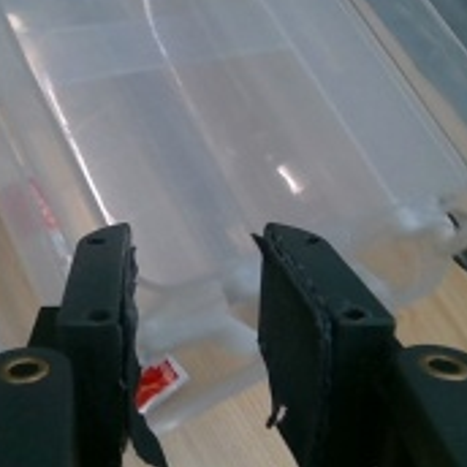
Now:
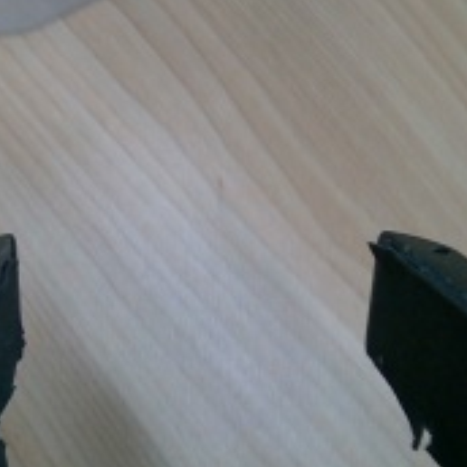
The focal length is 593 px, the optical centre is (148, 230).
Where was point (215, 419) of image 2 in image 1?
out of view
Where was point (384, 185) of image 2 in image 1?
out of view
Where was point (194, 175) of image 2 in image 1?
out of view
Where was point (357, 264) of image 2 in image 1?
out of view
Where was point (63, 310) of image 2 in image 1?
out of view
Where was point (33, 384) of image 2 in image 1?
out of view
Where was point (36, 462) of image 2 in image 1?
out of view
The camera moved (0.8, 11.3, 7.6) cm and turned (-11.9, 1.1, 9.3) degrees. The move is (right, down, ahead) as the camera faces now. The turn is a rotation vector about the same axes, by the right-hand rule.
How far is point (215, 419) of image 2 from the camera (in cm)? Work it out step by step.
Match in image 1: out of view, so can't triangulate
Depth by eye ≈ 15.3 cm
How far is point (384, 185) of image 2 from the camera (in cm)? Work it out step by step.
Match in image 1: out of view, so can't triangulate
Depth by eye ≈ 19.8 cm
